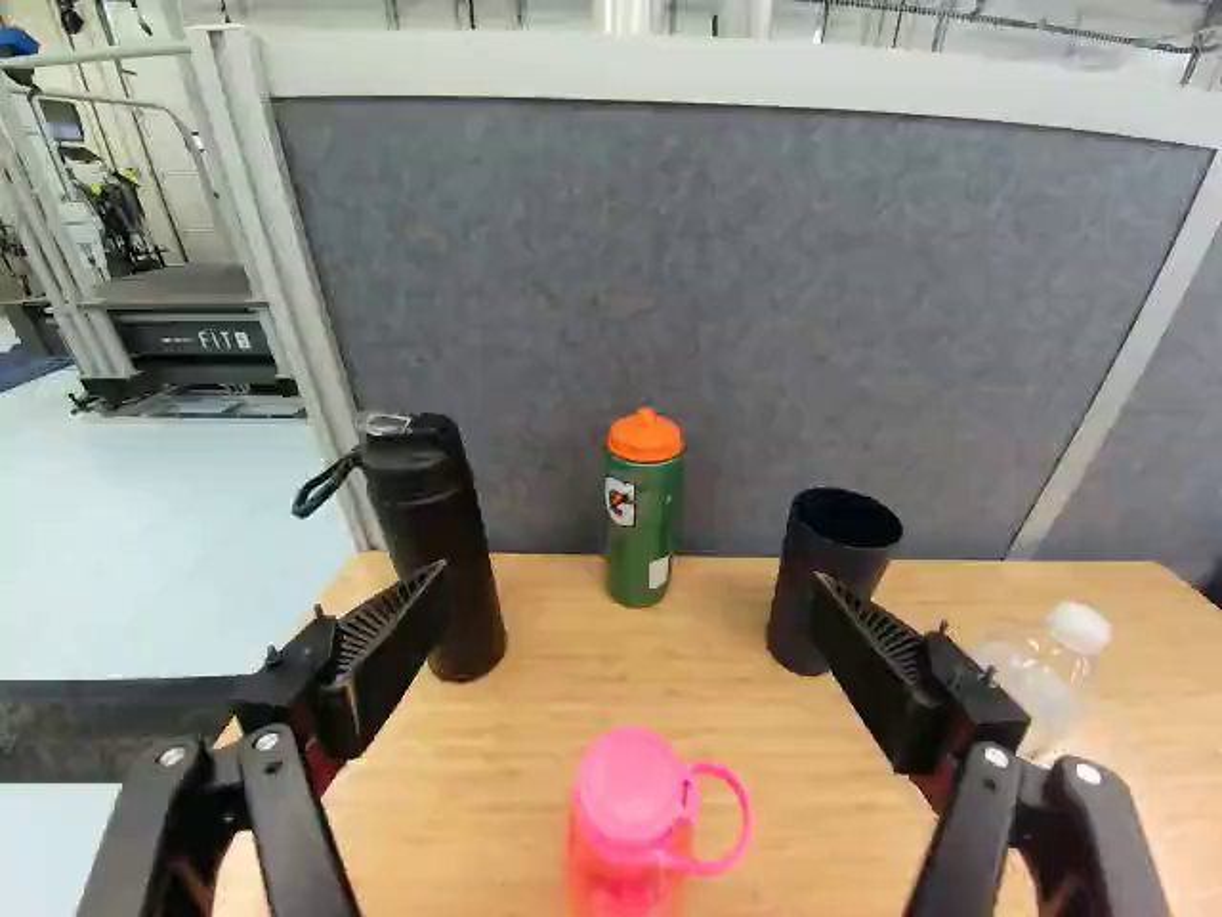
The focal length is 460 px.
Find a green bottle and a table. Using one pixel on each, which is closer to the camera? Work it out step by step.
Green bottle: at (644, 516), depth: about 44.2 cm
Table: at (516, 765), depth: about 36.8 cm
Compare the depths: 36.8 < 44.2
Closer: table
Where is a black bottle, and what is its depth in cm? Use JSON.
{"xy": [436, 545], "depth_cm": 34.2}
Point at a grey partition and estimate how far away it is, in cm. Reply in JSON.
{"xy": [764, 306], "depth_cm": 45.3}
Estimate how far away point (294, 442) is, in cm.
226.3
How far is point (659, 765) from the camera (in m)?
0.210
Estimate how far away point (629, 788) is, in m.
0.202
